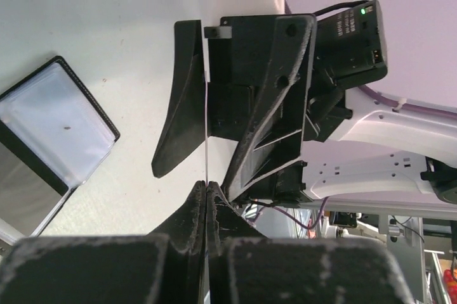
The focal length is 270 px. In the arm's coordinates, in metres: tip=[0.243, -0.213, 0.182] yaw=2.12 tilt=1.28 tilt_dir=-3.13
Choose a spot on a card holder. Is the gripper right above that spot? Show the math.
Card holder: pixel (23, 151)
Spot straight below the gripper: (40, 183)
Error right in the picture ≈ -0.015 m
Error up in the picture ≈ 0.027 m
Picture right, in the arm's axes = (cos(yaw), sin(yaw)) = (cos(2.12), sin(2.12)) = (-0.522, 0.853)
Picture up, in the arm's axes = (-sin(yaw), cos(yaw)) = (-0.853, -0.522)
Move = error right * picture right + error up * picture up = -0.015 * (-0.522, 0.853) + 0.027 * (-0.853, -0.522) = (-0.015, -0.027) m
New position = tip + move = (0.243, -0.213) + (-0.015, -0.027) = (0.228, -0.240) m
Length of the move = sqrt((-0.015)^2 + (-0.027)^2) = 0.031 m
Lined up (within 0.02 m)? 0.031 >= 0.02, so no
